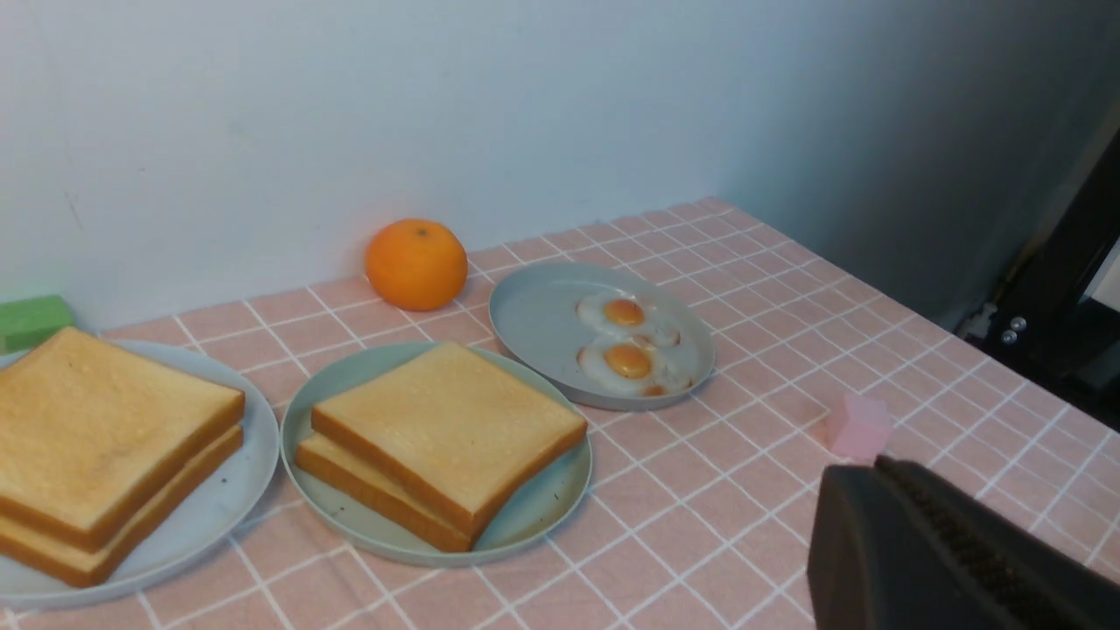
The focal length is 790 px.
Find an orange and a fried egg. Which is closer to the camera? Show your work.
Orange: pixel (414, 255), depth ≈ 63.8 cm
Fried egg: pixel (619, 316), depth ≈ 73.4 cm
Compare the depths: 63.8 < 73.4
Closer: orange
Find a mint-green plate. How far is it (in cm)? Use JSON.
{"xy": [542, 504], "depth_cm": 52.9}
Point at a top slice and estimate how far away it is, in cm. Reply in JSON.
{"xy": [110, 416], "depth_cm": 42.2}
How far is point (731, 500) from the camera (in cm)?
60.0
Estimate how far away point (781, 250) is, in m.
1.02
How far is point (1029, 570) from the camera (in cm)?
8.5
